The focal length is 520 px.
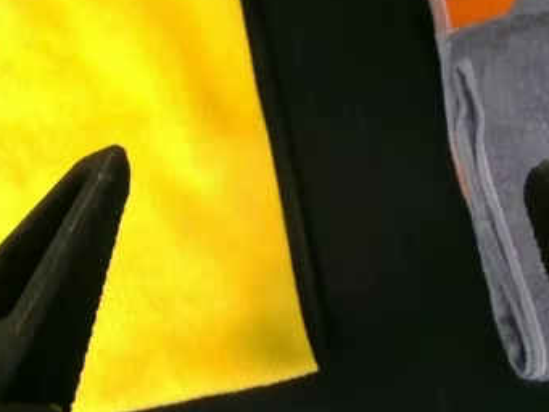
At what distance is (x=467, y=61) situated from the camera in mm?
233

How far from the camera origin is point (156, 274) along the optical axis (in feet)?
0.73

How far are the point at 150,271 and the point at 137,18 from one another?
110 millimetres

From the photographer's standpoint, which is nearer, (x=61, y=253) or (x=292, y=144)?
(x=61, y=253)

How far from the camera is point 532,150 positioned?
23.4 centimetres

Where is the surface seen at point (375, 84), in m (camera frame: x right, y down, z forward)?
(0.046, -0.055, 0.241)

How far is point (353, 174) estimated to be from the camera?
23.8cm

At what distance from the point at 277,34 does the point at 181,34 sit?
4.3 cm

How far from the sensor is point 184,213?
227mm

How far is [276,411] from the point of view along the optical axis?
0.23 metres

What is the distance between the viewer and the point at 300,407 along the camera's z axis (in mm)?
229

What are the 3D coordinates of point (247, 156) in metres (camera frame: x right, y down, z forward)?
(-0.012, -0.021, 0.231)

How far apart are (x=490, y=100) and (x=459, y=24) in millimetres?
36

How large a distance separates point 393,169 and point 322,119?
0.04 metres

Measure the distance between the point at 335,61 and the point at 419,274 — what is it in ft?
0.34

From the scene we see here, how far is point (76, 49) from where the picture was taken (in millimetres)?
225

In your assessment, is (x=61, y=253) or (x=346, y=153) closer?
(x=61, y=253)

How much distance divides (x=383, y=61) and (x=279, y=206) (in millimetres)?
82

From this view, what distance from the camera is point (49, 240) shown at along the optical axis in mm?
96

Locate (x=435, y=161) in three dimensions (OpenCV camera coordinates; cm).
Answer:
(7.4, -2.0, 24.2)

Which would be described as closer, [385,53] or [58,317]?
[58,317]
